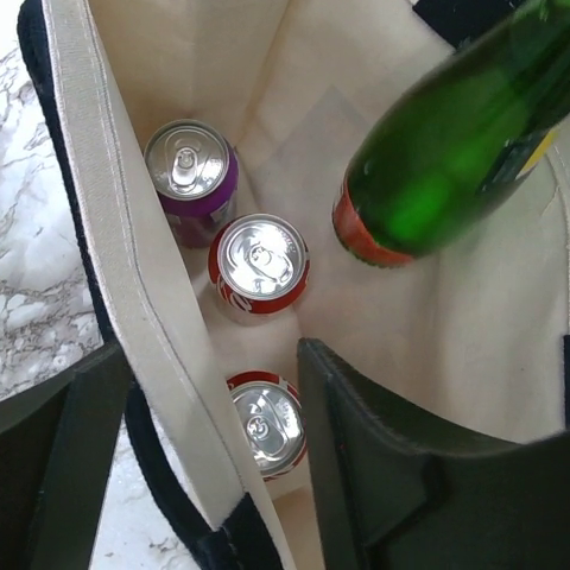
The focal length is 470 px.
- How far do I shift left or right to line up with the green bottle at (458, 143) (meters)?
= 0.092 right
- From the wrist camera, does the can at (266, 400) show up left or right of the gripper?
= right
- Looking down the gripper's axis, how far ahead of the tips is the green bottle at (458, 143) (meters)?
= 0.072
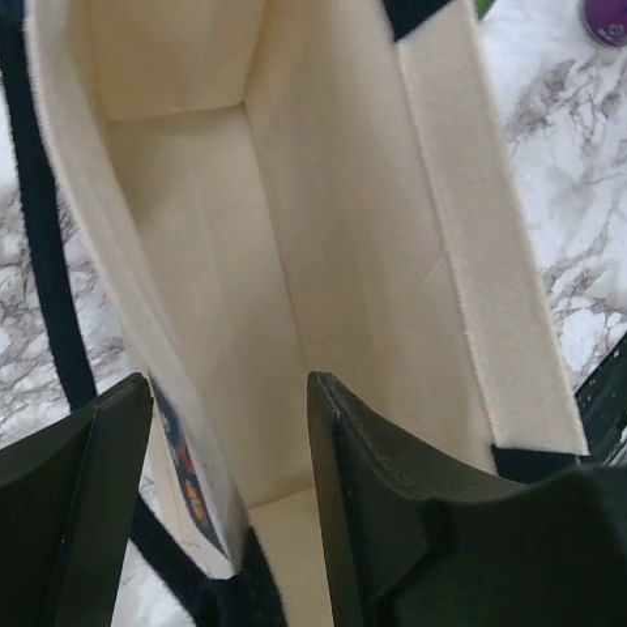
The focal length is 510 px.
- How far do I shift left or right to line up with the canvas bag at (252, 227) (meters)?
= 0.009 right
- Looking down the gripper's axis, how far ahead of the tips is the canvas bag at (252, 227) (meters)?
= 0.223
